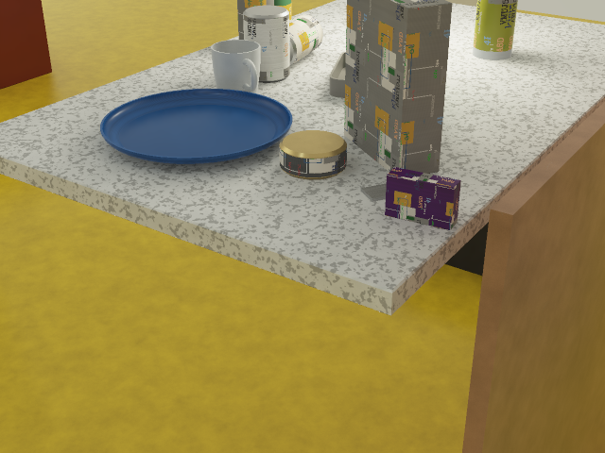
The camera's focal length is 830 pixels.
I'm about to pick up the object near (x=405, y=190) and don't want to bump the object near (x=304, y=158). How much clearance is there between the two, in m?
Approximately 0.104 metres.
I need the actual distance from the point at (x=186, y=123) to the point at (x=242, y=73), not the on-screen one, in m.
Approximately 0.144 metres.
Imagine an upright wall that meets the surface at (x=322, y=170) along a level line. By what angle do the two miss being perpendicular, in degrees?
Approximately 90 degrees.
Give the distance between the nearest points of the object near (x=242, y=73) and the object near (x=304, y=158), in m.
Approximately 0.200 metres.
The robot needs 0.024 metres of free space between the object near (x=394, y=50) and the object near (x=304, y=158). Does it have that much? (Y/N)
Y.
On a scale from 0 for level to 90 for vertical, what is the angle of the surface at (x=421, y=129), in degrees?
Approximately 90 degrees.
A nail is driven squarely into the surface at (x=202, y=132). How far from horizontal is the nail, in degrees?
Approximately 90 degrees.
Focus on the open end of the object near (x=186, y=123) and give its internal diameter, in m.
Approximately 0.257 metres.
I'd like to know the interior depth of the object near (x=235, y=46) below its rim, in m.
Approximately 0.068 metres.
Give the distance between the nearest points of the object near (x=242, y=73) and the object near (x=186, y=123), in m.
Approximately 0.009 metres.
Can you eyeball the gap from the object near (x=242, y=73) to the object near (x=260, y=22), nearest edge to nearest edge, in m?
Approximately 0.010 metres.
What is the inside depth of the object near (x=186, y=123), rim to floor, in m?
Approximately 0.017 metres.
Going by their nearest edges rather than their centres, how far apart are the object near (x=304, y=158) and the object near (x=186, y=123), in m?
Approximately 0.019 metres.
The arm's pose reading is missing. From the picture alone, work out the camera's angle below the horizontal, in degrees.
Approximately 28 degrees.
